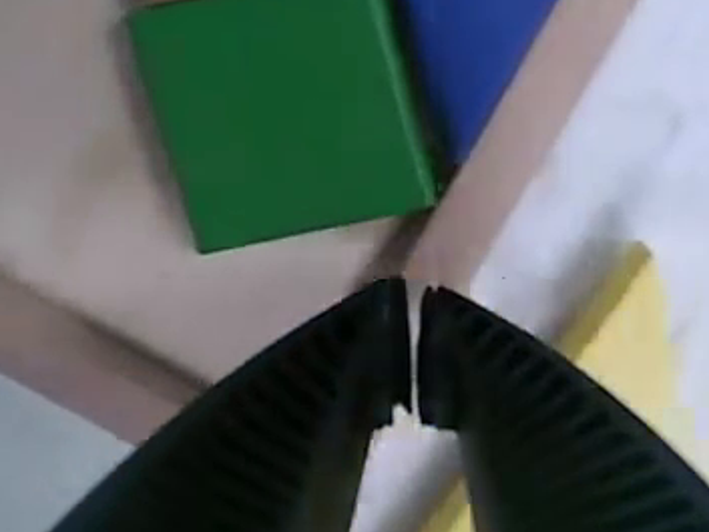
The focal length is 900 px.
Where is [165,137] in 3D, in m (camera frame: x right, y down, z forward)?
(-0.027, -0.018, 0.131)

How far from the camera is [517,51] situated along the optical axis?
12.1cm

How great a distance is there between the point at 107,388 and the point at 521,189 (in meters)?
0.068

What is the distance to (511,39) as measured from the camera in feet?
0.396

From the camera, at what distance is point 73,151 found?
141 millimetres

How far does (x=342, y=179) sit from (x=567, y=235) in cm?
3.6

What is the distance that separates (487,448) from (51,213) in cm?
8.1

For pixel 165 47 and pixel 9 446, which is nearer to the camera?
pixel 165 47

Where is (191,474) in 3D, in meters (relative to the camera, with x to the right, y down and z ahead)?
(-0.016, 0.020, 0.094)

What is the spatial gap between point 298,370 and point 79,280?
0.172 feet

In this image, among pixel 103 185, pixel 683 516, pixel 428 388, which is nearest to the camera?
pixel 683 516

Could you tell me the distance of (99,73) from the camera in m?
0.137

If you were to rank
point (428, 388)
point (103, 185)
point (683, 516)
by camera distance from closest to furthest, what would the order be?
point (683, 516) < point (428, 388) < point (103, 185)

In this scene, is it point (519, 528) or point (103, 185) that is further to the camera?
point (103, 185)

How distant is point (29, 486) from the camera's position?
159mm

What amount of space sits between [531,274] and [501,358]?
32 millimetres

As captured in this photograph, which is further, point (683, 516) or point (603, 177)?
point (603, 177)

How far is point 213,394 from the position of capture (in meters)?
0.106

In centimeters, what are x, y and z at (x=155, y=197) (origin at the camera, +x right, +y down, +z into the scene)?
(-3.0, -1.0, 14.1)

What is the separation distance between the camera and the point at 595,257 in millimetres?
136

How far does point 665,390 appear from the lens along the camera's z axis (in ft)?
0.432

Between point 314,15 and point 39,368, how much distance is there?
0.067m

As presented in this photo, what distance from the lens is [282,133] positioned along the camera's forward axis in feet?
0.418
